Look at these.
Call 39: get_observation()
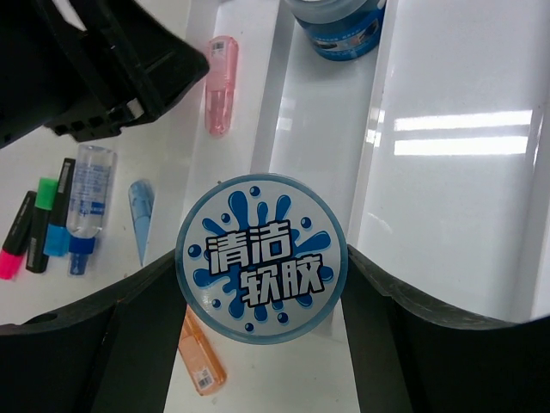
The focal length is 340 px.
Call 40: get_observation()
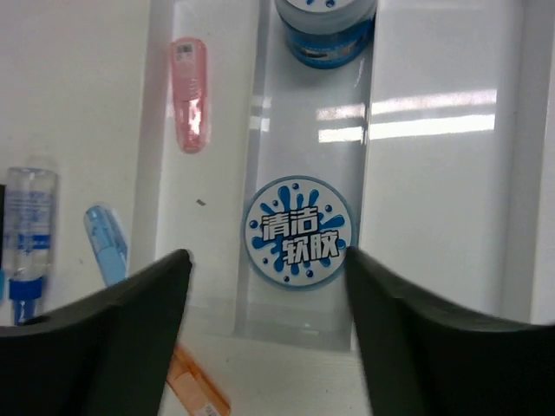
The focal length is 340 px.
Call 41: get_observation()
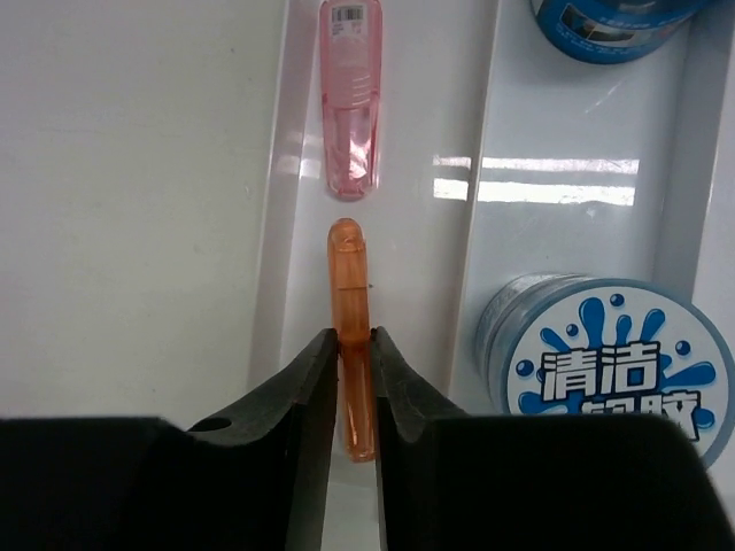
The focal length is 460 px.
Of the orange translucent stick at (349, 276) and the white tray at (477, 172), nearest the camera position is the orange translucent stick.
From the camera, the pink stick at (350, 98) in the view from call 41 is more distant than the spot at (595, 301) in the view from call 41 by 7.1 centimeters.
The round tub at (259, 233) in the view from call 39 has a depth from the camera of 12.2 centimeters.
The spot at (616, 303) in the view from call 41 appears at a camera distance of 12.3 centimeters.
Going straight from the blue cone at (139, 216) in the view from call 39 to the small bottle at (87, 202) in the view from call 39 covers 6.7 centimeters.
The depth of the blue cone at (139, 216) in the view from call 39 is 31.2 centimeters.
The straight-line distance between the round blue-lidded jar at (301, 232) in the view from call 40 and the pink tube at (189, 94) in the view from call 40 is 15.6 centimeters.
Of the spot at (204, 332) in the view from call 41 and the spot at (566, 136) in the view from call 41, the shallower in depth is the spot at (566, 136) in the view from call 41.
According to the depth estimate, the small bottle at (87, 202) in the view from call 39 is 33.4 centimeters from the camera.
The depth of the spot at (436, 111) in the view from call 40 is 24.3 centimeters.
